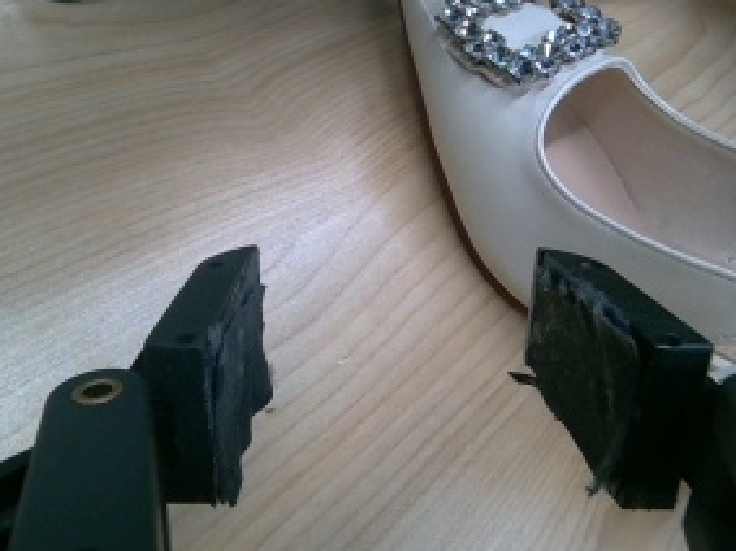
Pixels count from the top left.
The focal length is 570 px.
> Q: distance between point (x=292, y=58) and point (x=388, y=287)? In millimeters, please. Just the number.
84
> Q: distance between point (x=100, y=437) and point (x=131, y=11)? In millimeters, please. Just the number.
154
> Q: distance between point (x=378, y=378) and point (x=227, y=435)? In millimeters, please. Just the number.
83
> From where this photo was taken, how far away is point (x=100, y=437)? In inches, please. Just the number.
2.3
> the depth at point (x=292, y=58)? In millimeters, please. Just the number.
189
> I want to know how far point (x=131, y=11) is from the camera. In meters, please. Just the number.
0.170
